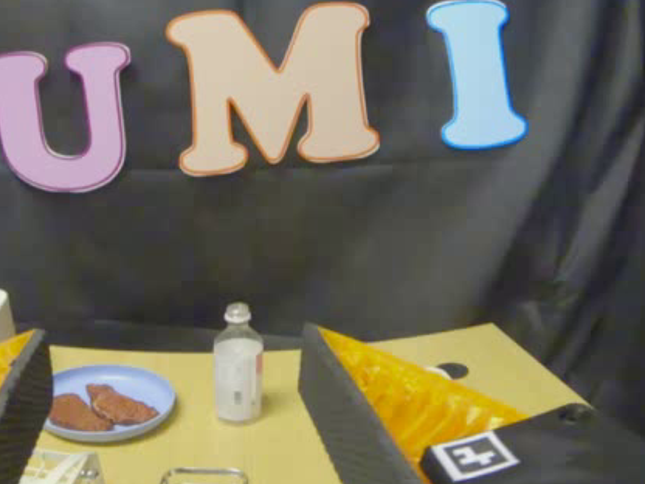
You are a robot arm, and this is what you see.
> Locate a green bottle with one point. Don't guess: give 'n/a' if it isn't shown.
n/a
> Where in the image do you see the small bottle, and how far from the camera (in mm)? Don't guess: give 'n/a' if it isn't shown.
[237, 365], 596 mm
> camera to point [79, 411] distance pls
594 mm
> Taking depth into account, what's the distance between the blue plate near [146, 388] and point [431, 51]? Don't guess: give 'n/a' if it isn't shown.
770 mm
